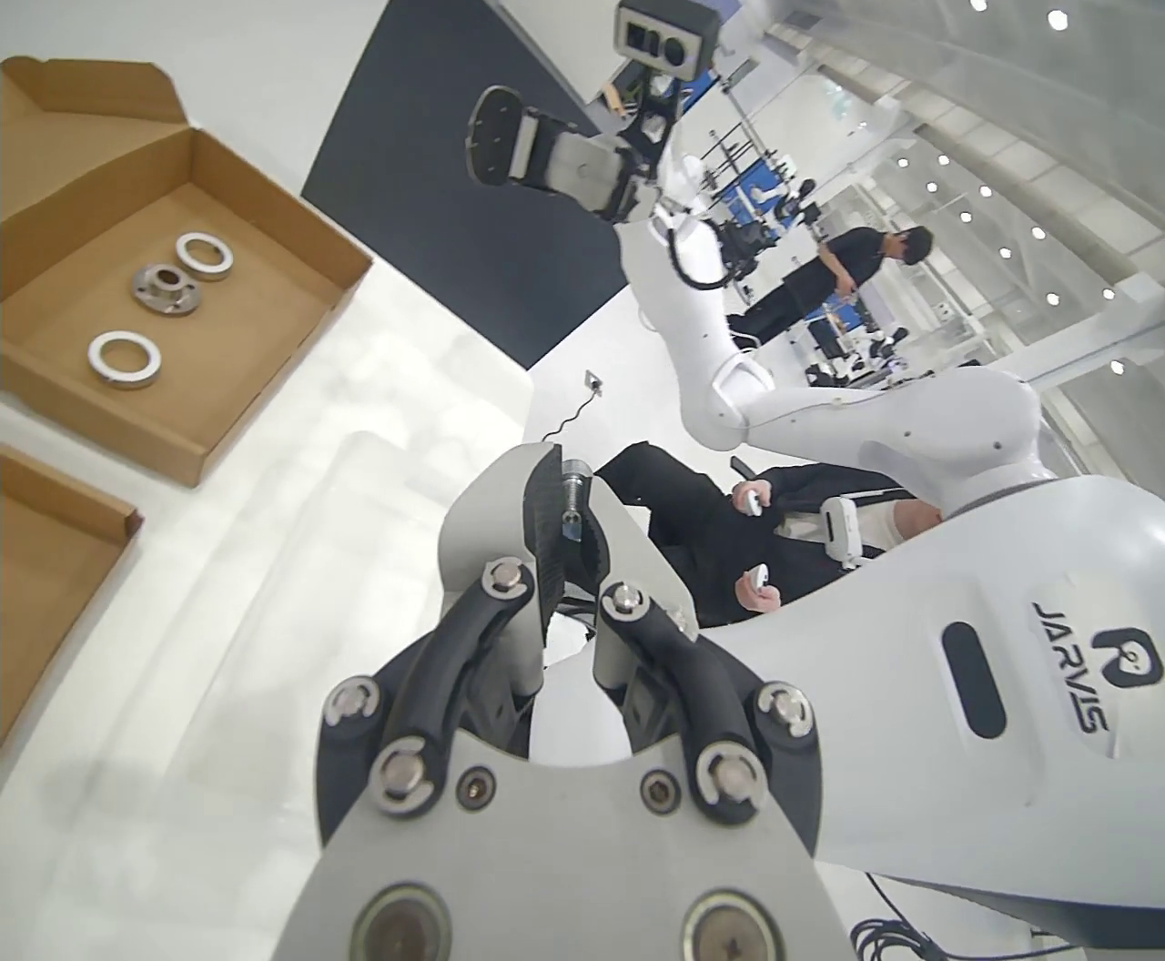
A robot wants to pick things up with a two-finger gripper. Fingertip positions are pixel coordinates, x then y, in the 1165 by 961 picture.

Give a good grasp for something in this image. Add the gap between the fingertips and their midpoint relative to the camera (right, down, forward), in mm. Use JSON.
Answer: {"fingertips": [[123, 297], [200, 276]], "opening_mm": 76, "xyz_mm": [-387, -191, 392]}

